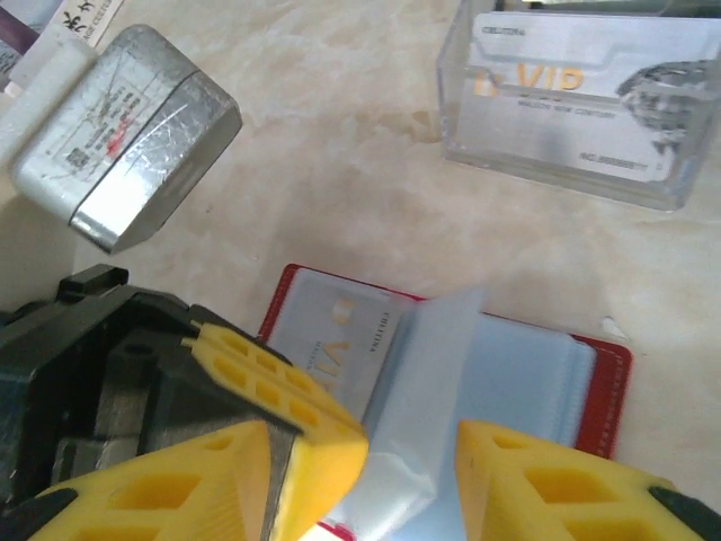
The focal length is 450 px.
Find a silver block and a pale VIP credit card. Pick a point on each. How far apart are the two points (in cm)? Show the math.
Silver block: pixel (136, 135), depth: about 8.7 cm
Pale VIP credit card: pixel (339, 339), depth: about 20.0 cm
Gap across the image: about 6.6 cm
Depth gap = 20.0 - 8.7 = 11.3 cm
Distance = sqrt(gap across the image^2 + depth gap^2) = sqrt(6.6^2 + 11.3^2) = 13.1 cm
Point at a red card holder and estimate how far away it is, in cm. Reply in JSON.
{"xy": [586, 373], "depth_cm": 15.7}
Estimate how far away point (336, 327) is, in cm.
20.3
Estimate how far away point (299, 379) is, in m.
0.15
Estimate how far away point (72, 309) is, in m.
0.11
